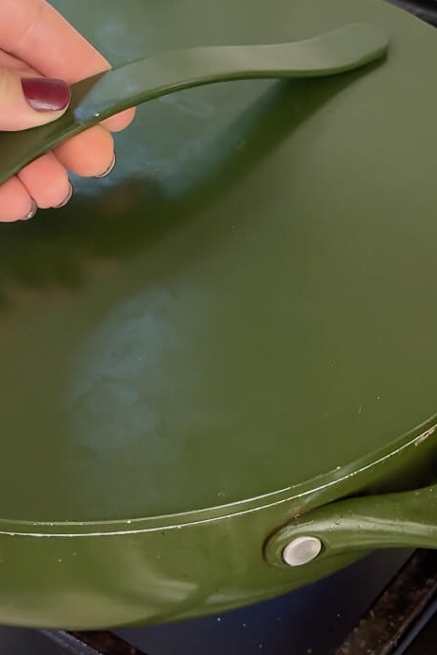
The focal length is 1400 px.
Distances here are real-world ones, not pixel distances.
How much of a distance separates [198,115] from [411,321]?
0.14 metres

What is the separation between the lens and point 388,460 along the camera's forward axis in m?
0.40

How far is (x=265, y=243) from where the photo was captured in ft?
1.51

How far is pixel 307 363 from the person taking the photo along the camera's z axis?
0.42 m

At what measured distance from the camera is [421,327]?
0.43 m

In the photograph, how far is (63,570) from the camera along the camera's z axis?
386 millimetres

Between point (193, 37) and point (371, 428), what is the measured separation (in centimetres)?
21

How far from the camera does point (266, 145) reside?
19.8 inches

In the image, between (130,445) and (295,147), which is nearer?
(130,445)

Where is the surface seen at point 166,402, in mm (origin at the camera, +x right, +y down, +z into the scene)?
(-15, 22, 409)

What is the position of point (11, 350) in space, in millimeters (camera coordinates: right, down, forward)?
(-63, 7, 427)

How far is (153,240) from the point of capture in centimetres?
47

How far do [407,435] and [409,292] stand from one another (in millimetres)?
60

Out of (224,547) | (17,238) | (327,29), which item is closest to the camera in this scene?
(224,547)

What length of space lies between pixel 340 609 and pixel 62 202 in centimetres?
18

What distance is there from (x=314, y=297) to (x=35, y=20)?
0.50ft

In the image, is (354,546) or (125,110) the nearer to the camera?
(354,546)

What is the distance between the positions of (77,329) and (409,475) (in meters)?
0.11

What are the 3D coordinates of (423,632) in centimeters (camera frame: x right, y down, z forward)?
(7, 10, 47)

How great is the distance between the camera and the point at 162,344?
427 mm

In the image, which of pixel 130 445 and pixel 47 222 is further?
pixel 47 222

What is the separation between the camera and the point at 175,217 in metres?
0.47

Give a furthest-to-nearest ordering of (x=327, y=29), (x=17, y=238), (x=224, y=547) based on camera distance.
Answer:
(x=327, y=29), (x=17, y=238), (x=224, y=547)
